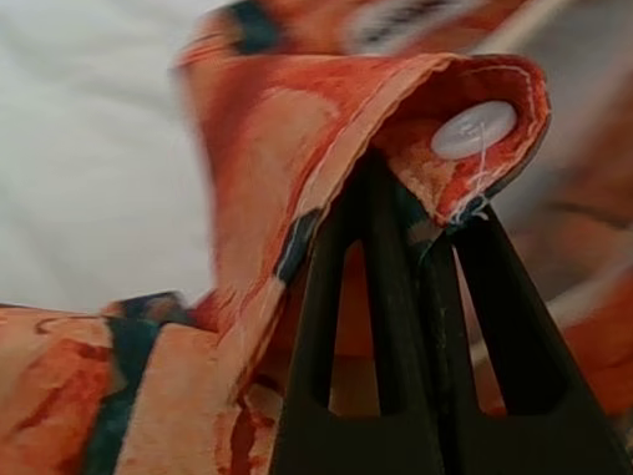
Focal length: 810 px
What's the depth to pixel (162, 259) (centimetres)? About 37.6 centimetres from the camera.
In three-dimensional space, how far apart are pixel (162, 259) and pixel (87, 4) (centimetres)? Around 17.9 centimetres, point to point.
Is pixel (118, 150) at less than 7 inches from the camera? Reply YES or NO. NO
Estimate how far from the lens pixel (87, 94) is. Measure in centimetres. Maybe 42.7 centimetres.
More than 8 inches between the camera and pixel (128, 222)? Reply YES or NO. YES
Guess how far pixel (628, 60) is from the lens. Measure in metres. I'd say 0.157 metres.
